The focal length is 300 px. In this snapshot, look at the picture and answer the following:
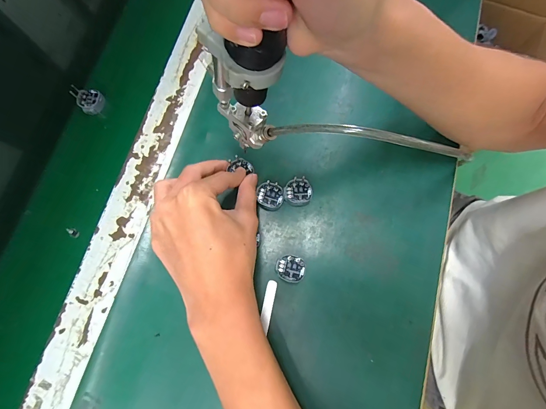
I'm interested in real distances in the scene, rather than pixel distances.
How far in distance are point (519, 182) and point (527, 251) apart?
26.6cm

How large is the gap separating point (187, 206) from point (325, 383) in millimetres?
198

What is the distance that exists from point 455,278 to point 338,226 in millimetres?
238

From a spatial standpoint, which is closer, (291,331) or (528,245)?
(291,331)

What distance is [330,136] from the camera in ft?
1.075

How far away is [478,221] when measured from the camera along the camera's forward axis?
1.262 feet

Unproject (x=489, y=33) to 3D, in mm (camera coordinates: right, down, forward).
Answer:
(694, -547, 952)

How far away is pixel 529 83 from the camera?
23.4cm

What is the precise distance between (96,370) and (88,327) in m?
0.040

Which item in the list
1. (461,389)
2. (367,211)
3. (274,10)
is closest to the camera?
(274,10)

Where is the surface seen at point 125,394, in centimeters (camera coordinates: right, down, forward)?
(-13.1, 16.9, 26.5)

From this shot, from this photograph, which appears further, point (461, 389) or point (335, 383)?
point (461, 389)

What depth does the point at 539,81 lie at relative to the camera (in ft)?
0.780

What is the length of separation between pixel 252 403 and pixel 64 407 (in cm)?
18.7

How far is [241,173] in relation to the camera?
0.294 metres

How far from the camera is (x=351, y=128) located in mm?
193

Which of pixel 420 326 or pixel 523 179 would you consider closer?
pixel 420 326

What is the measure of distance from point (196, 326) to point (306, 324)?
10.7cm

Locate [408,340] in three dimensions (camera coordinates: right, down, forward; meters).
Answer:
(0.125, 0.125, 0.273)

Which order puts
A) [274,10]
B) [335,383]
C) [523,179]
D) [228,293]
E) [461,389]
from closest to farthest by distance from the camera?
[274,10] < [228,293] < [335,383] < [461,389] < [523,179]

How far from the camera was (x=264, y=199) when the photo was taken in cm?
30.4

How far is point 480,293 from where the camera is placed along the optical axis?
38.8 centimetres

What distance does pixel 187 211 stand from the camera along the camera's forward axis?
0.730 ft
